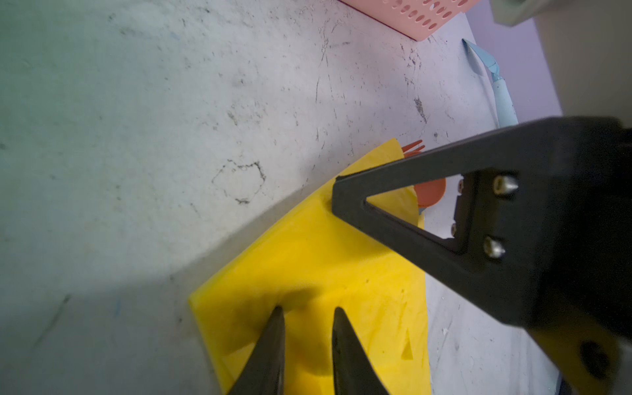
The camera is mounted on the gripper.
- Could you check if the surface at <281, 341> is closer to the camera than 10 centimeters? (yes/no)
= yes
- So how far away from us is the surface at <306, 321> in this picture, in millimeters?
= 101
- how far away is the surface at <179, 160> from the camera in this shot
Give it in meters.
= 0.093
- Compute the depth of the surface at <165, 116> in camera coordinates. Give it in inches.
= 3.7
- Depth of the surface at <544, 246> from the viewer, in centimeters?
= 7.0
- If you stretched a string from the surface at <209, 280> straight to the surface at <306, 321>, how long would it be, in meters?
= 0.046
